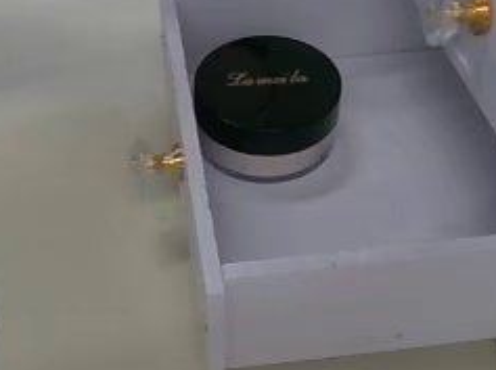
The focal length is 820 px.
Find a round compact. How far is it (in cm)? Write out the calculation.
Location: (264, 90)
Endpoints: (267, 36), (267, 180)
Size in pixels = 180 - 36 = 144 px
Real size: about 5.5 cm
Depth = focal length * real size / size in pixels = 820 * 5.5 / 144 = 31.3 cm
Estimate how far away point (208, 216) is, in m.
0.234
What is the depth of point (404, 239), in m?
0.284
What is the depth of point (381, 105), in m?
0.322
